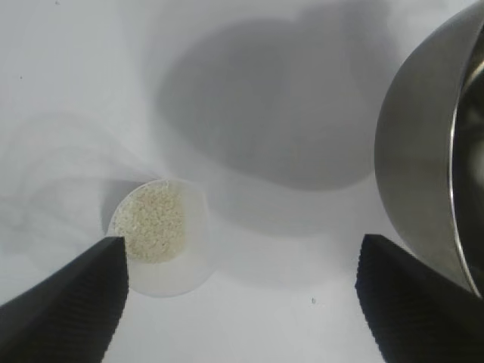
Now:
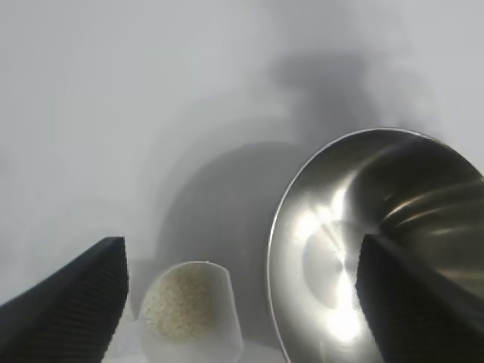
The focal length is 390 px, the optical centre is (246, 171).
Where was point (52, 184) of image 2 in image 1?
[8, 93]
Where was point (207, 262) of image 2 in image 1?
[182, 182]
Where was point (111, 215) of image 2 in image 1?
[77, 130]
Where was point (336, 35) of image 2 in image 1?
out of view
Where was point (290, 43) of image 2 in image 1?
out of view
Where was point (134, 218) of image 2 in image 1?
[103, 135]
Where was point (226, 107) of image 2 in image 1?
[205, 16]
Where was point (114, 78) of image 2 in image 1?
out of view
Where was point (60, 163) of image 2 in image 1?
[16, 70]
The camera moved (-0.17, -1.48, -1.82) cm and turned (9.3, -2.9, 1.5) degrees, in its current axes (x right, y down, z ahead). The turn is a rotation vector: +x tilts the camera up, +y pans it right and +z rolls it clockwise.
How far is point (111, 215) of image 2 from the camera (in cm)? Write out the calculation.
Same point in image 1: (77, 130)
Lens distortion: small
Corrected for the turn = (77, 130) rotated by (-9.3, 2.9, -1.5) degrees = (100, 198)
Parallax in y = 198 − 215 = -17 px
Pixels from centre = 198 − 171 = 27 px
Depth = (focal length × move down − pixels from centre × move ahead) / parallax = (390 × (-1.48) − 27 × (-1.82)) / (-17) = (-577.2 − (-49.14)) / (-17) = -528.06 / (-17) = 31.1 cm
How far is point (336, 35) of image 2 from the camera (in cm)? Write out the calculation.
Same point in image 1: out of view, so can't triangulate
Depth ≈ 42.7 cm
